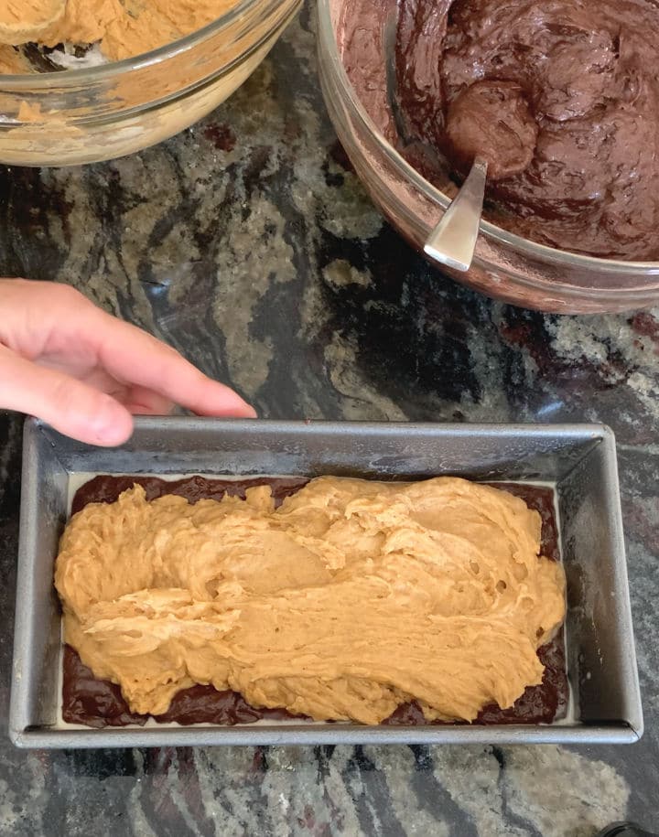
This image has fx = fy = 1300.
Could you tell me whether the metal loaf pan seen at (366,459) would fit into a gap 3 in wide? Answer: No
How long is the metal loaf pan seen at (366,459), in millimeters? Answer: 240 mm
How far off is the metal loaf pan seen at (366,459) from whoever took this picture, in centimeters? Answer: 53.6 cm
